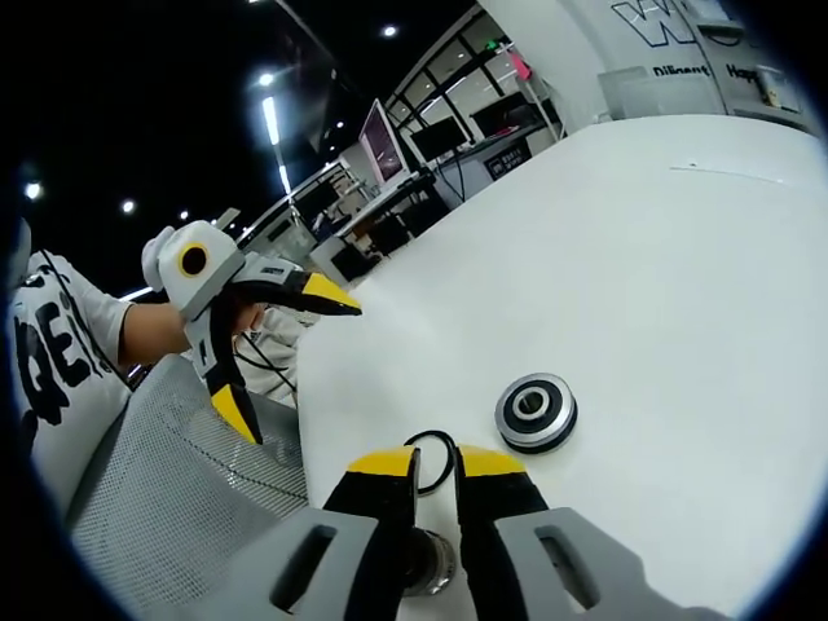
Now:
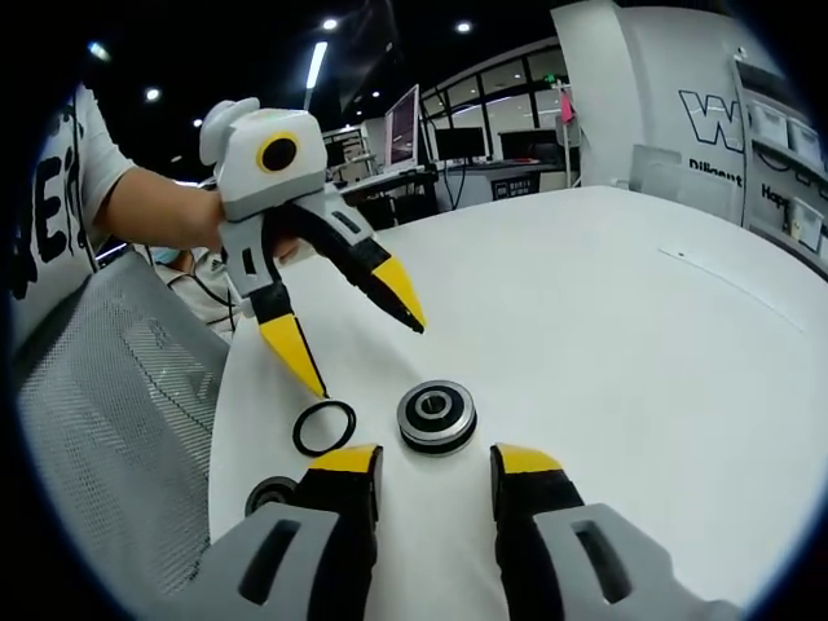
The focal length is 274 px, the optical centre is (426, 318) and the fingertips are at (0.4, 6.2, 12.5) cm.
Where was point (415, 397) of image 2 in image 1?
[510, 400]
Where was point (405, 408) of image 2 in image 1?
[503, 414]
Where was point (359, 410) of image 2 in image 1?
[453, 432]
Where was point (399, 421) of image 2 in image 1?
[499, 429]
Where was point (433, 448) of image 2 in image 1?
[543, 447]
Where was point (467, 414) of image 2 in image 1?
[567, 404]
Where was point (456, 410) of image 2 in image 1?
[555, 403]
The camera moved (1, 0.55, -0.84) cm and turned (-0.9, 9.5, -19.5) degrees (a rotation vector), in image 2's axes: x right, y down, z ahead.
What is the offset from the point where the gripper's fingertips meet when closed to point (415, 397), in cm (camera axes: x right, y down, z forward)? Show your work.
In image 1: (510, 400)
Lens distortion: too large to triangulate
Depth: about 14.8 cm
Right of the camera = (x - centre x) * depth / focal length = (415 - 426) * 14.8 / 274 = -0.6 cm
Down from the camera = (y - centre y) * depth / focal length = (397 - 318) * 14.8 / 274 = 4.3 cm
Offset = (right, down, depth) - fingertips = (-0.6, 4.3, 14.8) - (0.4, 6.2, 12.5) = (-1.0, -1.9, 2.3) cm
Between the fingers? no
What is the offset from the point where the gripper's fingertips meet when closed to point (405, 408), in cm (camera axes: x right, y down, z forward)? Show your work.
In image 1: (503, 414)
Lens distortion: too large to triangulate
Depth: about 14.4 cm
Right of the camera: about -1.2 cm
Down from the camera: about 4.9 cm
Offset = (right, down, depth) - fingertips = (-1.2, 4.9, 14.4) - (0.4, 6.2, 12.5) = (-1.6, -1.3, 1.9) cm
Between the fingers? no
